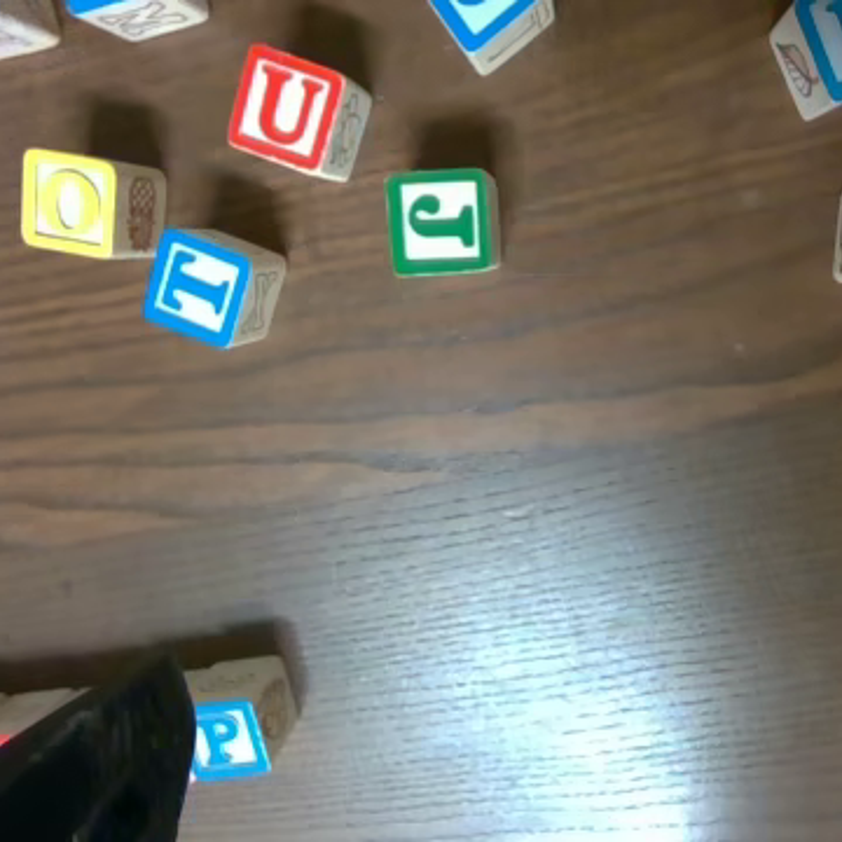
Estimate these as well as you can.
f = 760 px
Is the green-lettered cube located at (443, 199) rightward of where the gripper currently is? nope
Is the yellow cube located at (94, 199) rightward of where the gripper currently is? nope
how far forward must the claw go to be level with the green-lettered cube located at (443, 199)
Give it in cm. 16.0
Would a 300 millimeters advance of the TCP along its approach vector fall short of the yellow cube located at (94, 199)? nope
